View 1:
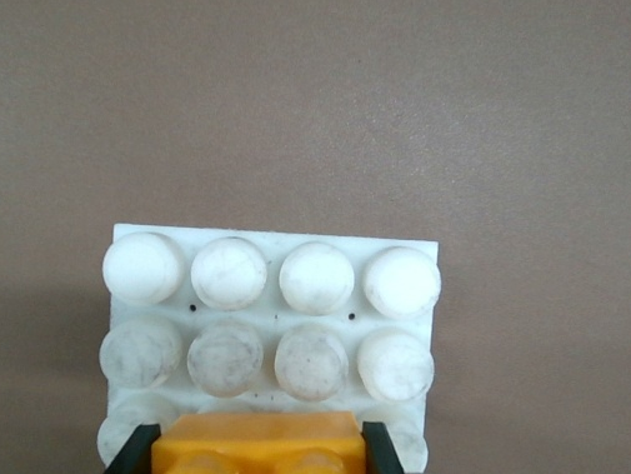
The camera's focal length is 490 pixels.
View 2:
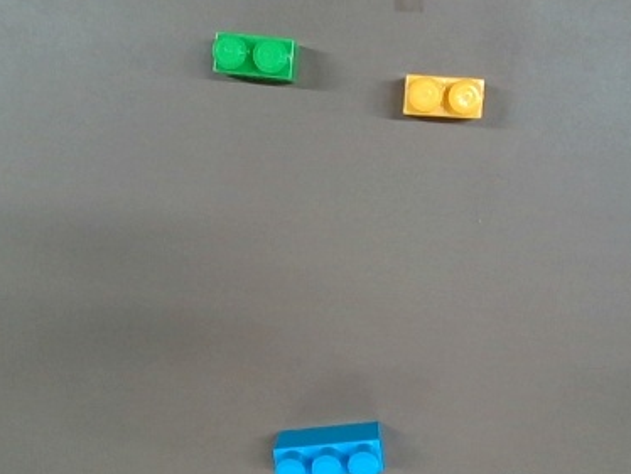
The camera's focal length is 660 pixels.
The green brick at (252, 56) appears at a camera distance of 519 mm.
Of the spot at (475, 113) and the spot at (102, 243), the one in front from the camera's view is the spot at (475, 113).
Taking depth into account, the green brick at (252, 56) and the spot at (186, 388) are 305 mm apart.
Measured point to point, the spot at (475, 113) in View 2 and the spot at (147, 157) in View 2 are 281 mm apart.
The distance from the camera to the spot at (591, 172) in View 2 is 548 mm.
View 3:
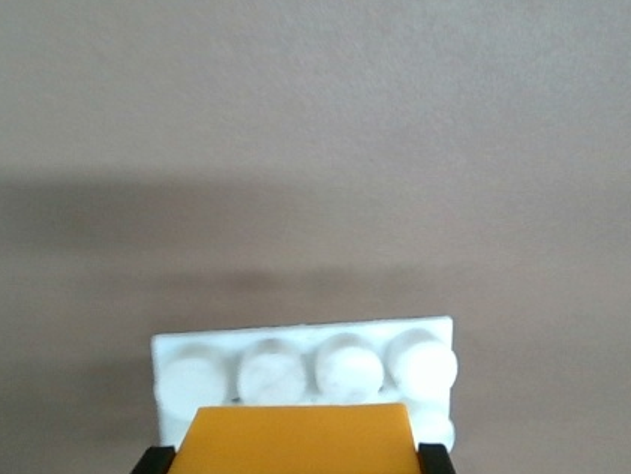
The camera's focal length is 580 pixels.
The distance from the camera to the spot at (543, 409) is 272 mm.
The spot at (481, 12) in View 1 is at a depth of 196 mm.
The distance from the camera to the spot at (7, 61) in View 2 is 573 mm.
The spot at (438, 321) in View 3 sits 251 mm from the camera.
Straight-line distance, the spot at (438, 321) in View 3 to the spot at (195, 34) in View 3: 153 mm.
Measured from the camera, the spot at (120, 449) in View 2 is 625 mm away.
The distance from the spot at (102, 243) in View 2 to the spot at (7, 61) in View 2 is 174 mm.
